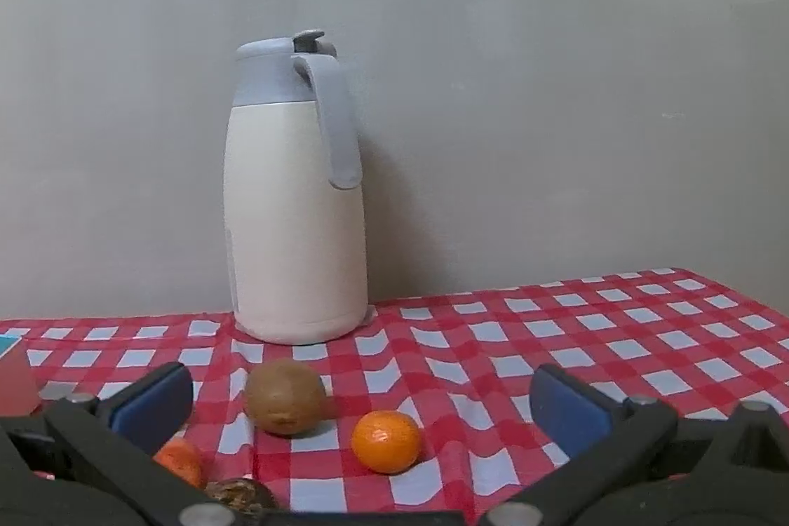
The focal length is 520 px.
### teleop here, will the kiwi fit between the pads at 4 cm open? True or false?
False.

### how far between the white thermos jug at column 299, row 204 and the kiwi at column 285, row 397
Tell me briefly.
About 17 cm, straight-line.

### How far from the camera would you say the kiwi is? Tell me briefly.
Estimated at 30 cm.

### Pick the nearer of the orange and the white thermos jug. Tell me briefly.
the orange

